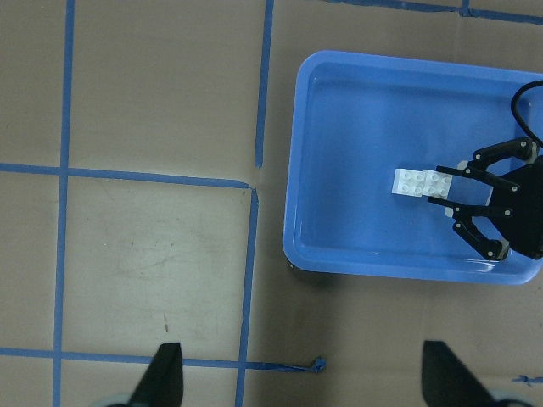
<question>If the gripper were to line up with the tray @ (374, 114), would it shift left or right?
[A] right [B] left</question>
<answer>A</answer>
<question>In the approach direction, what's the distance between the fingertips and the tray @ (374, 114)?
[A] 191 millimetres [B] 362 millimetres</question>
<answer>B</answer>
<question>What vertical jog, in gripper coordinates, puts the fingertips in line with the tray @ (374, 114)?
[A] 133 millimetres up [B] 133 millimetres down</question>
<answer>A</answer>
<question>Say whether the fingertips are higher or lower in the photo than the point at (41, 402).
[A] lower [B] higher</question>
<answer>B</answer>
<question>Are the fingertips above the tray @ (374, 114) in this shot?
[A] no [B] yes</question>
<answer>A</answer>
